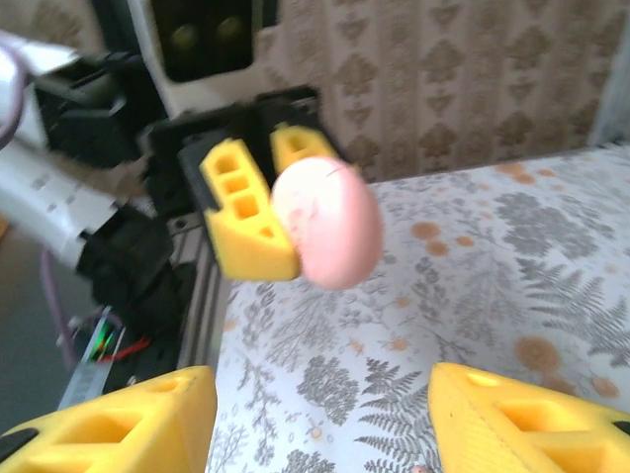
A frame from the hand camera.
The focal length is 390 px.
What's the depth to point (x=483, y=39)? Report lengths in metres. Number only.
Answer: 0.606
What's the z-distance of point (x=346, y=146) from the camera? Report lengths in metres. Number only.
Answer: 0.700
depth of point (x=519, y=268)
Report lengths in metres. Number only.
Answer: 0.458
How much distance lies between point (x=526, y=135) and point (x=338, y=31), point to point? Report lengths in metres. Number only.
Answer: 0.400
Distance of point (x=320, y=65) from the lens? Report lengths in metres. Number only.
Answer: 0.612
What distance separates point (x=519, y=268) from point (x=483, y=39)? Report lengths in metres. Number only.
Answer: 0.382
